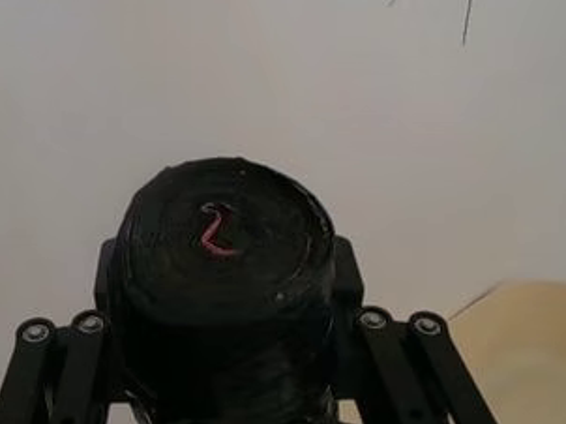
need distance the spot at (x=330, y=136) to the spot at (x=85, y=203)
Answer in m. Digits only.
0.153
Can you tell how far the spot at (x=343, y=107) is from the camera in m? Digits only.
0.417
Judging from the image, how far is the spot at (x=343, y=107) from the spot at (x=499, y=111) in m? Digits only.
0.170
